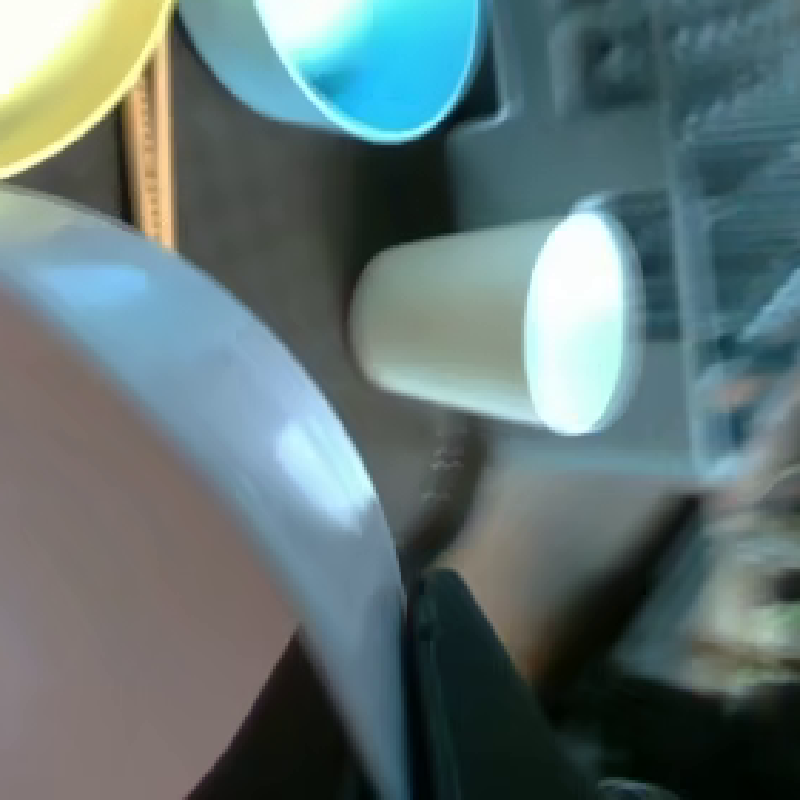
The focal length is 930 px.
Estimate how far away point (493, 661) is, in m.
0.074
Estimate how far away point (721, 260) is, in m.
0.549
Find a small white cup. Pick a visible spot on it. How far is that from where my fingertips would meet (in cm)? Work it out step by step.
Where the fingertips would meet: pixel (370, 617), depth: about 9.5 cm
Small white cup: pixel (496, 320), depth: about 30.1 cm
Forward = object depth - fingertip depth = 30.1 - 9.5 = 20.6 cm
Right of the fingertips: about 3.9 cm
Down from the fingertips: about -2.4 cm
Straight-line distance = sqrt(forward^2 + right^2 + down^2) = sqrt(20.6^2 + 3.9^2 + (-2.4)^2) = 21.1 cm
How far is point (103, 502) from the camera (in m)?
0.127
